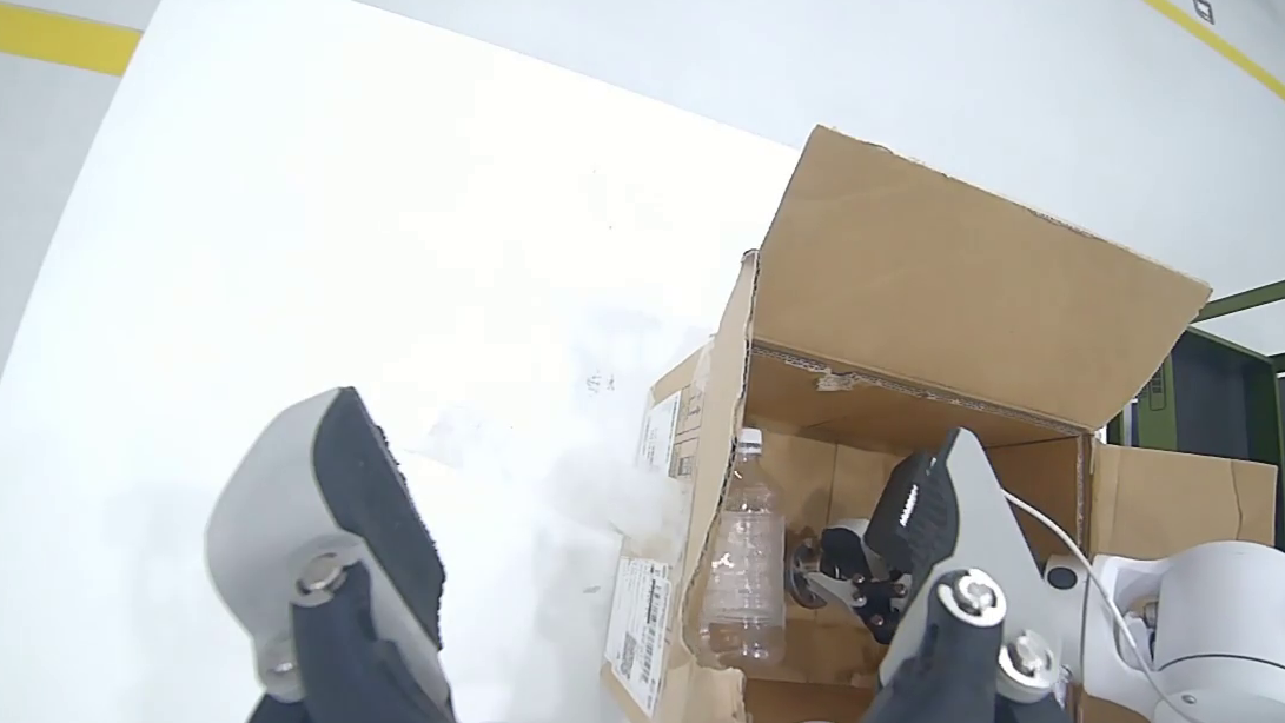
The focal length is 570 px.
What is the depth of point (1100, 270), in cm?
32.4
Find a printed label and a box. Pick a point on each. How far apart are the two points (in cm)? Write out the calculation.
Printed label: at (642, 588), depth ≈ 37.1 cm
Box: at (899, 307), depth ≈ 33.1 cm
Difference across the image ≈ 23.5 cm
Depth difference = 37.1 - 33.1 = 4.0 cm
Straight-line distance = √(difference across the image² + depth difference²) = √(23.5² + 4.0²) = 23.8 cm
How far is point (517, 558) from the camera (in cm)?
43.3
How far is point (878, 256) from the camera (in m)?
0.309
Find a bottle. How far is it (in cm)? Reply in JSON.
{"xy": [742, 627], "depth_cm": 42.0}
